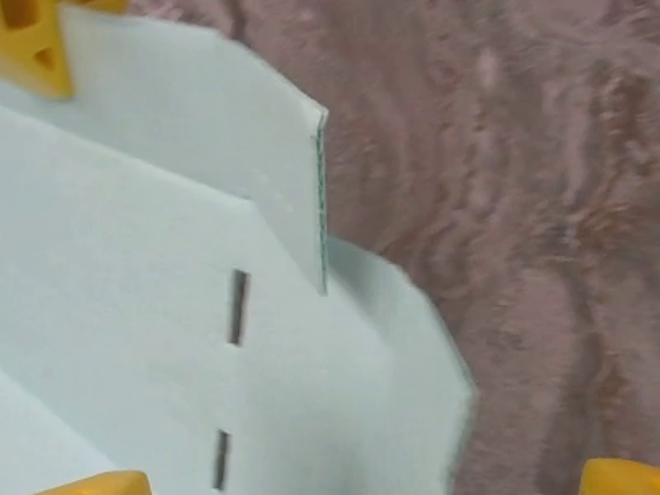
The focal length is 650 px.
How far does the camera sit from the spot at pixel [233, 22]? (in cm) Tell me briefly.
It's roughly 38.9 cm from the lens.
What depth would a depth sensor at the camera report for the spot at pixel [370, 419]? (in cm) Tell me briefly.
12.6 cm, roughly.
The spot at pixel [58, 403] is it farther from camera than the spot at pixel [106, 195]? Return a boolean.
true
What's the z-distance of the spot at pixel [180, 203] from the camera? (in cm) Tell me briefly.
Roughly 16.3 cm.
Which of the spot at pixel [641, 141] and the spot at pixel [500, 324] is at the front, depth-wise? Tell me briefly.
Going with the spot at pixel [500, 324].
